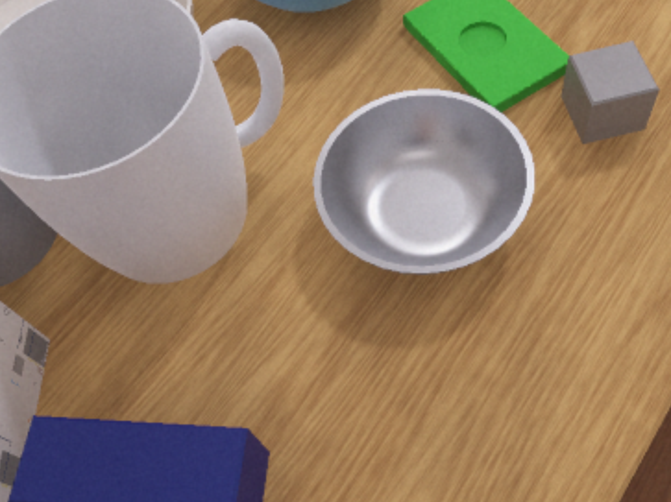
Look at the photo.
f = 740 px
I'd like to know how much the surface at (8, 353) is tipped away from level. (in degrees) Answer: 90
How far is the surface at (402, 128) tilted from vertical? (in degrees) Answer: 35
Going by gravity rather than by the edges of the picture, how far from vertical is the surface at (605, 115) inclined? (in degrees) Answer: 0
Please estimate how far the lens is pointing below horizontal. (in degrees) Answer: 60
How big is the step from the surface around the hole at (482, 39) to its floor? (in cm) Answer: 0.3
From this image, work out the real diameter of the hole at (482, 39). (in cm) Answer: 2.4
